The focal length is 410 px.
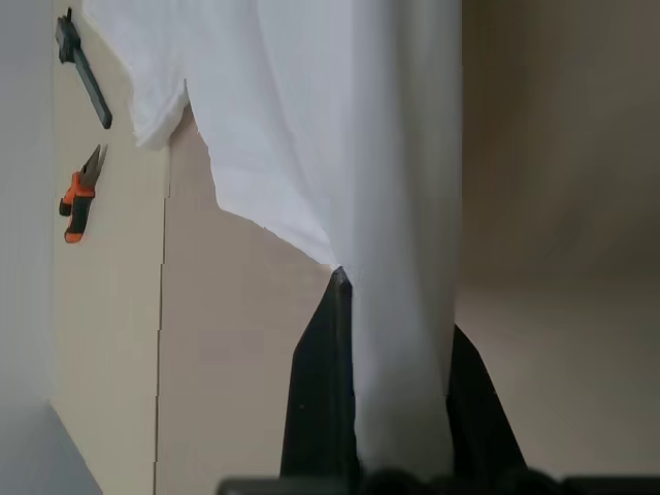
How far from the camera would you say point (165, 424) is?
309 millimetres

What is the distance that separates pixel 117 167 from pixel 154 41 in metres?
0.135

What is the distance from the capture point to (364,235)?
0.274 feet

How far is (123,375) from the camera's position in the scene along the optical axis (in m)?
0.370

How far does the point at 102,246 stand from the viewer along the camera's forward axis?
1.314 ft

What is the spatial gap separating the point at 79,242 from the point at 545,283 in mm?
482

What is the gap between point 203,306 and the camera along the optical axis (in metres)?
0.264

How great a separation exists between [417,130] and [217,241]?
0.185m

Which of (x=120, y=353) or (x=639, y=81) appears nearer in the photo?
(x=639, y=81)

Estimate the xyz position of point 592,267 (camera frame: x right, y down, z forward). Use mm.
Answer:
(77, 6, 115)

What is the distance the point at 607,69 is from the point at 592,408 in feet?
0.319

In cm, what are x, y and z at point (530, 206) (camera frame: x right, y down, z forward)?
(6.4, -1.3, 12.6)

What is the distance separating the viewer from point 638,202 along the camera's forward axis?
0.107m

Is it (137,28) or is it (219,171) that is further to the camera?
(137,28)

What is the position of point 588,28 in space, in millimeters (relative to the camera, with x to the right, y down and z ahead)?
(76, -64, 114)

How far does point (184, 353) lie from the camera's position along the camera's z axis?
11.25 inches

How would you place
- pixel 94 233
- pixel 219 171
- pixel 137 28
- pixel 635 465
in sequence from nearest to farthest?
pixel 635 465
pixel 219 171
pixel 137 28
pixel 94 233

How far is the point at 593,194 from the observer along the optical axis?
0.115 m

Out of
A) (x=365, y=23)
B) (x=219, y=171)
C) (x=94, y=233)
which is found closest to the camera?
(x=365, y=23)

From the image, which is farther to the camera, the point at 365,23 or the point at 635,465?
the point at 635,465

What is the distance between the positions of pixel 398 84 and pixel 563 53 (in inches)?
2.72

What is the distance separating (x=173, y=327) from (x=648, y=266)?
279mm

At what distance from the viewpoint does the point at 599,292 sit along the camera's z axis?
114mm
